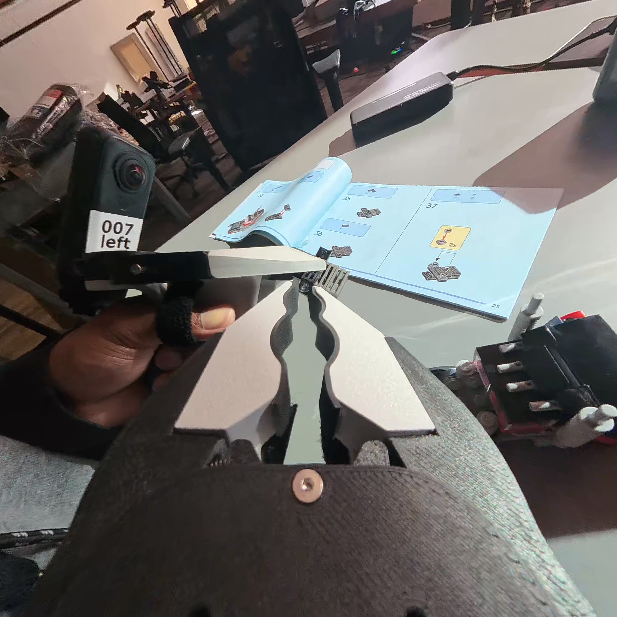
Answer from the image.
[request] what depth is the point at x=384, y=275 at
a. 5.1 cm b. 8.2 cm c. 13.3 cm d. 21.6 cm
[reply] d
[request] Which lies at the greater depth: the point at x=332, y=566 or the point at x=282, y=336?
a. the point at x=332, y=566 b. the point at x=282, y=336
[reply] b
[request] Given the point at x=253, y=109 and the point at x=174, y=228, return the one farther from the camera.
a. the point at x=174, y=228 b. the point at x=253, y=109
[reply] a
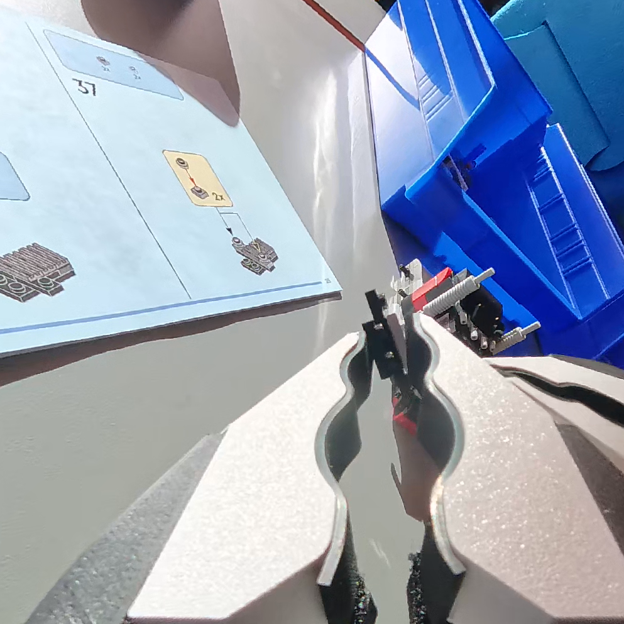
[request] what depth is the point at x=604, y=88 at
a. 38.4 cm b. 60.4 cm
[reply] b
[request] Which lies at the greater depth: the point at x=190, y=78 or the point at x=257, y=394?
a. the point at x=190, y=78 b. the point at x=257, y=394
[reply] a
[request] Given the point at x=10, y=94 and the point at x=279, y=443, return the one farther from the camera.
a. the point at x=279, y=443 b. the point at x=10, y=94
[reply] b
